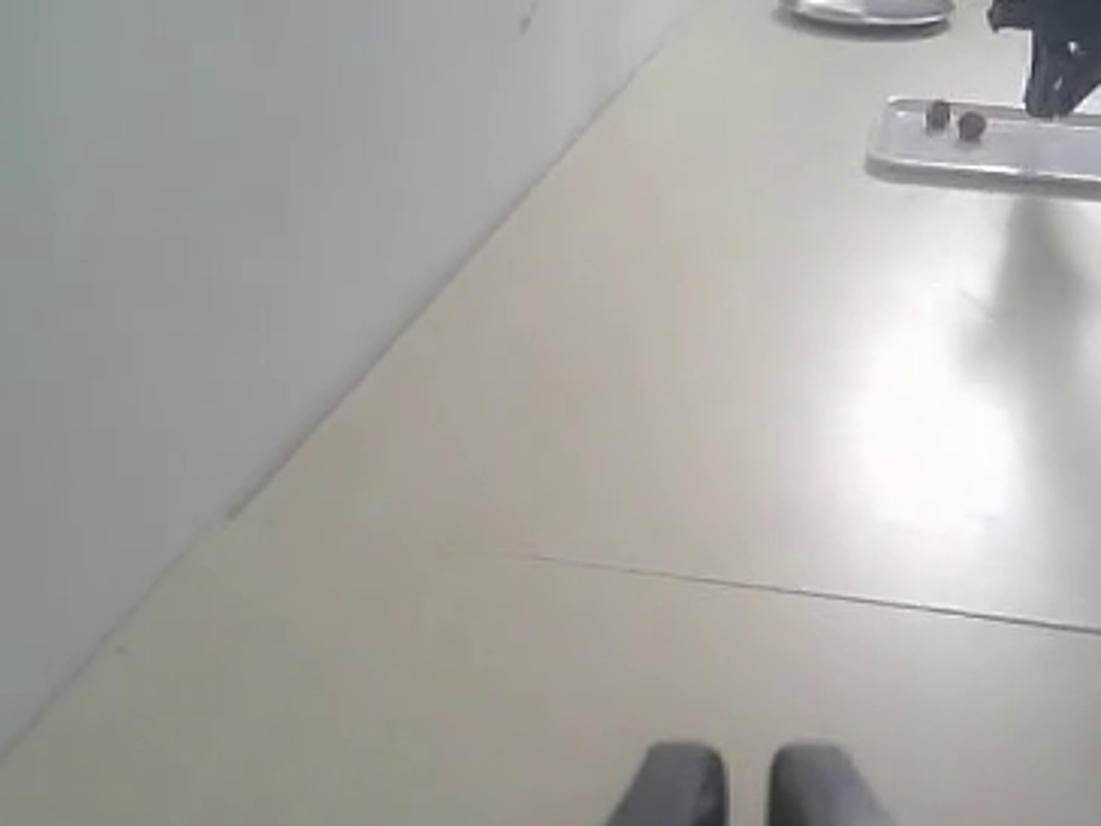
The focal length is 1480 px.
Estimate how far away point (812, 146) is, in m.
1.180
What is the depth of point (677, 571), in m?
0.673
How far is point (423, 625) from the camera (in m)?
0.636
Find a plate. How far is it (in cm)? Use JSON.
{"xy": [828, 1], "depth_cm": 155.0}
